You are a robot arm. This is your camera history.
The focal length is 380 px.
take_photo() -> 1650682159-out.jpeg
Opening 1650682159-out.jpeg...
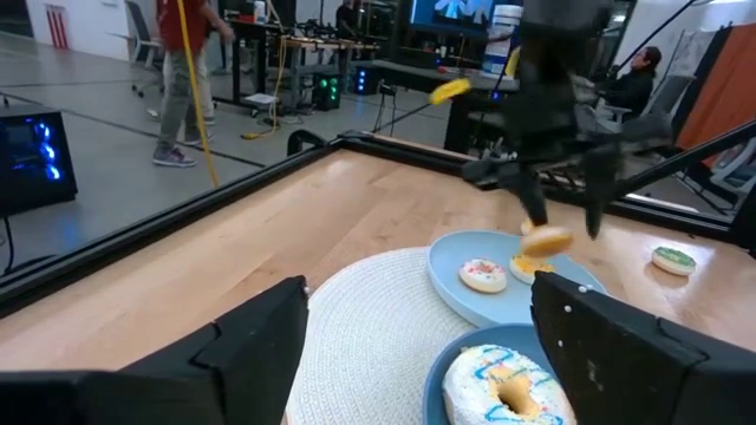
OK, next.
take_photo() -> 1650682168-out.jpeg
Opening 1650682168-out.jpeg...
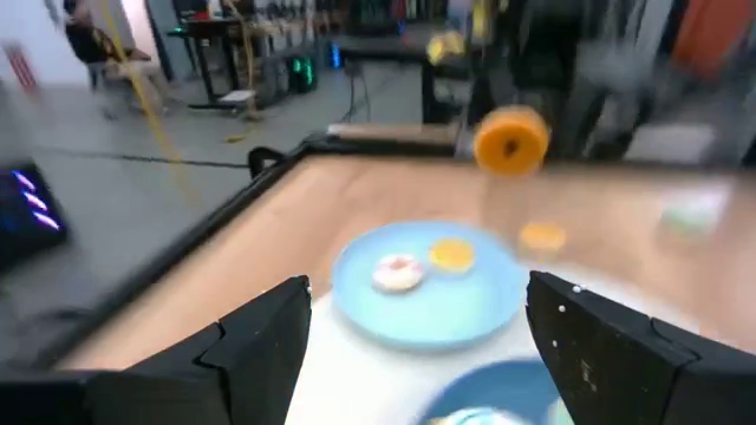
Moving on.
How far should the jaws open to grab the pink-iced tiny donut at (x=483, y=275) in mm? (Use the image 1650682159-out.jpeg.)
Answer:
47
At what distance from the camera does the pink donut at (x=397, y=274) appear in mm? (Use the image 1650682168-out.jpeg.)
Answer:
388
